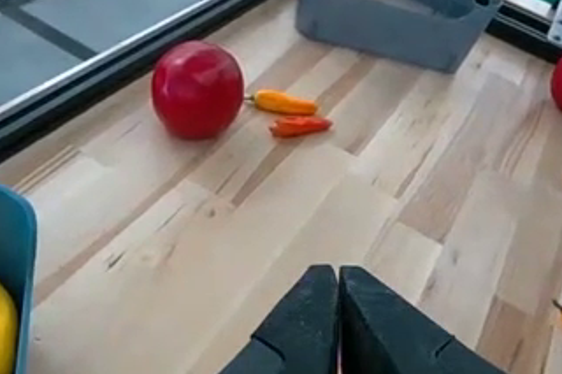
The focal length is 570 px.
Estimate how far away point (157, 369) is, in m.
0.296
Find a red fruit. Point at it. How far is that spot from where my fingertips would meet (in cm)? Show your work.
Where the fingertips would meet: at (342, 295), depth ≈ 11.0 cm
Red fruit: at (199, 76), depth ≈ 39.8 cm
Forward = object depth - fingertip depth = 39.8 - 11.0 = 28.8 cm
Right of the fingertips ≈ -7.3 cm
Down from the fingertips ≈ -10.3 cm
Distance = √(forward² + right² + down²) = √(28.8² + (-7.3)² + (-10.3)²) = 31.4 cm
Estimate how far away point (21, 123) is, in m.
0.377
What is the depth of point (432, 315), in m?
0.363
